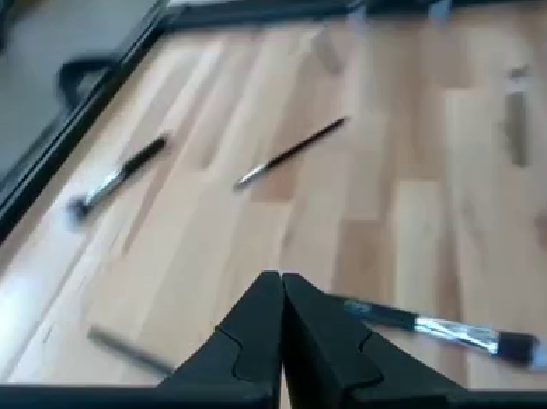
The silver ferrule @ 449,331 — left of the gripper or not? Answer yes or no.
no
The dark-handled brush @ 518,348 — left of the gripper or not? Answer yes or no.
no
According to the camera on the gripper, do we move up or down to point at the silver ferrule @ 449,331?
down
